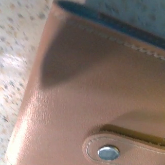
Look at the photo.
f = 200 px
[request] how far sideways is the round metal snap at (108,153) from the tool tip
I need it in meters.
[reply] 0.013 meters to the right.
